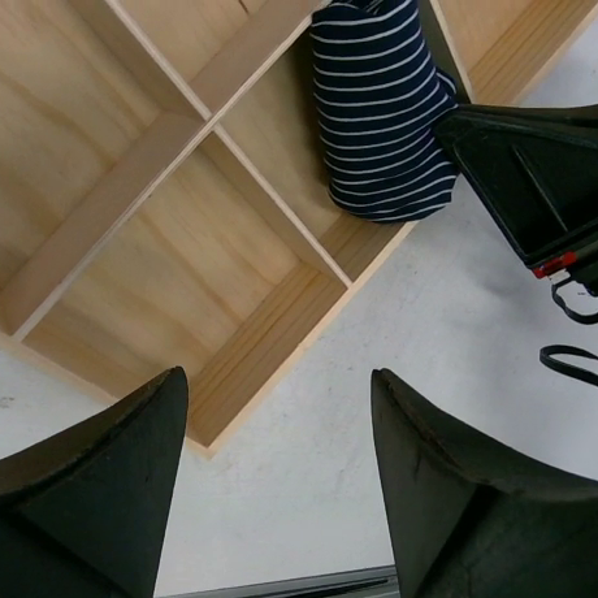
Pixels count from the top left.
For the quickest grab of the wooden tray at column 108, row 204, should the gripper parked at the right or left edge of the picture be used?
=> left
Starting from the middle of the photo, should the arm slide left or right to avoid the wooden tray at column 108, row 204?
=> right
